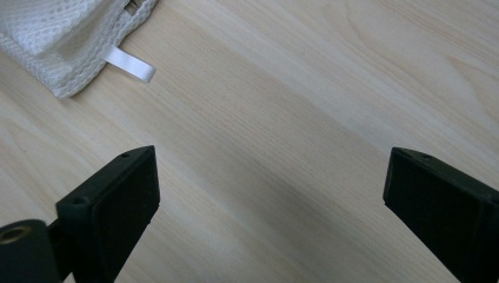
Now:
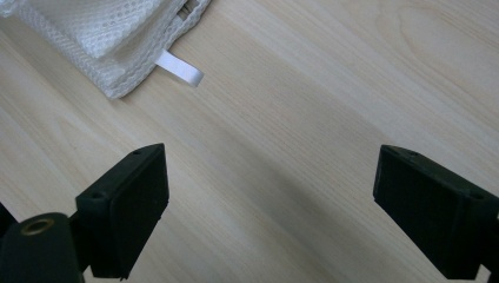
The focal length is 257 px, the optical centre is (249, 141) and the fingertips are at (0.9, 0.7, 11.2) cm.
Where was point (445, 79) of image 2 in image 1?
[392, 64]
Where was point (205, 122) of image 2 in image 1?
[158, 117]
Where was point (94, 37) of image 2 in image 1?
[31, 33]
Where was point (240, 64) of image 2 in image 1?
[192, 57]
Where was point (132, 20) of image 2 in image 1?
[73, 15]
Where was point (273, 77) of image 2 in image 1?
[225, 69]
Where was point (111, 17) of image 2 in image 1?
[50, 12]
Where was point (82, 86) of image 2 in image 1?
[31, 87]
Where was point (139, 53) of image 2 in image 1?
[86, 49]
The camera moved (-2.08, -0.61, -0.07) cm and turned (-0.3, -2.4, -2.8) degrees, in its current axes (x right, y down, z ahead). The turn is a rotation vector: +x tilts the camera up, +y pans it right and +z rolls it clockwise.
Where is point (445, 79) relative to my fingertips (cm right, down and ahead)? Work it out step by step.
Same point in image 1: (392, 64)
Lens distortion: small
Without the rotation = (392, 64) rotated by (0.3, 2.4, 2.8) degrees = (410, 68)
Parallax in x = 410 − 445 = -35 px
Pixels from centre = 410 − 249 = 161 px
Depth = (focal length × move right − pixels from centre × move ahead) / parallax = (257 × (-2.08) − 161 × (-0.07)) / (-35) = (-534.56 − (-11.27)) / (-35) = -523.29 / (-35) = 15.0 cm
Right of the camera ≈ 11.6 cm
Down from the camera ≈ -3.6 cm
Offset = (right, down, depth) − fingertips = (11.6, -3.6, 15.0) − (0.9, 0.7, 11.2) = (10.7, -4.3, 3.8) cm
Is that point where the fingertips would close? no
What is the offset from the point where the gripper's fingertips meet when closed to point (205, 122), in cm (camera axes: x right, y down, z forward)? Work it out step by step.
Same point in image 1: (158, 117)
Lens distortion: small
Without the rotation = (158, 117) rotated by (0.3, 2.4, 2.8) degrees = (171, 112)
Parallax in x = 171 − 205 = -34 px
Pixels from centre = 171 − 249 = -78 px
Depth = (focal length × move right − pixels from centre × move ahead) / parallax = (257 × (-2.08) − (-78) × (-0.07)) / (-34) = (-534.56 − 5.46) / (-34) = -540.02 / (-34) = 15.9 cm
Right of the camera = (x − centre x) × depth / focal length = (205 − 249) × 15.9 / 257 = -2.7 cm
Down from the camera = (y − centre y) × depth / focal length = (122 − 141) × 15.9 / 257 = -1.2 cm
Offset = (right, down, depth) − fingertips = (-2.7, -1.2, 15.9) − (0.9, 0.7, 11.2) = (-3.6, -1.9, 4.7) cm
Is that point where the fingertips would close? no
